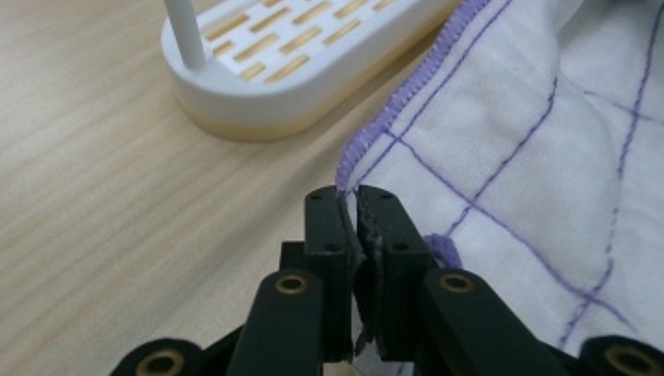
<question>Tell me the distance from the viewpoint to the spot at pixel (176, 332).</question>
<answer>11.3cm</answer>
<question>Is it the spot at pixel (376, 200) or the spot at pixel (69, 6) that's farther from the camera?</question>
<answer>the spot at pixel (69, 6)</answer>
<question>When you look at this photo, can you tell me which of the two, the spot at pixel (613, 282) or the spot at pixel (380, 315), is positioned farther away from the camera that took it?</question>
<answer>the spot at pixel (613, 282)</answer>
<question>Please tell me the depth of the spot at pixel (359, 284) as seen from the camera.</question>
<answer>8.6cm</answer>
